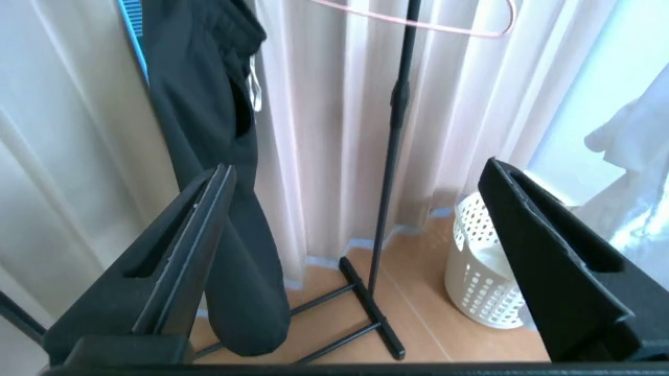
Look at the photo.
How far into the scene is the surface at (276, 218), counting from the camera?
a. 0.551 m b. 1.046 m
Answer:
b.
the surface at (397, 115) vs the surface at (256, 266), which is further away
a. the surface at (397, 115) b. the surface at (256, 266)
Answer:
a.
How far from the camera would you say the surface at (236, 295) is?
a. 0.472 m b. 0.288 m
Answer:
a.
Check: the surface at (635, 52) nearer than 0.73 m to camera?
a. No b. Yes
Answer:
a.
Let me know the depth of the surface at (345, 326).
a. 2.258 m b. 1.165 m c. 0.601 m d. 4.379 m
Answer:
b.
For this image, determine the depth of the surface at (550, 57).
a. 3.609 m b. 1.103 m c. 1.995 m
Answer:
b.
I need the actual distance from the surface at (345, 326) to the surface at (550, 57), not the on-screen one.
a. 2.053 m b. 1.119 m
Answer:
b.
